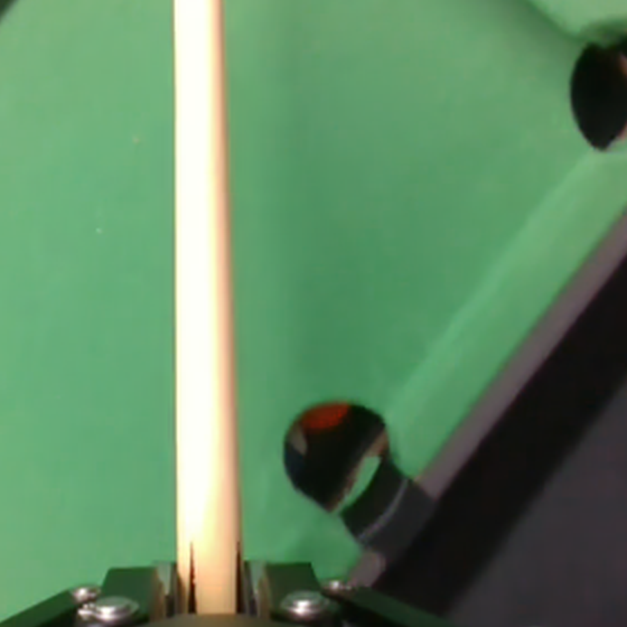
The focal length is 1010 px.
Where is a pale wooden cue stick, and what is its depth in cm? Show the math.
Position in the image: (209, 491)
Endpoints: (175, 260), (229, 259)
Span in the image = sqrt((229 - 175)**2 + (260 - 259)**2) = 54 px
Real span ~ 1.0 cm
Distance from the camera = focal length * real span / span in the image = 1010 * 1.0 / 54 = 18.7 cm
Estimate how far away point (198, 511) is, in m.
0.175
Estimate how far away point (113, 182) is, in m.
0.312
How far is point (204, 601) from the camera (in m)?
0.171
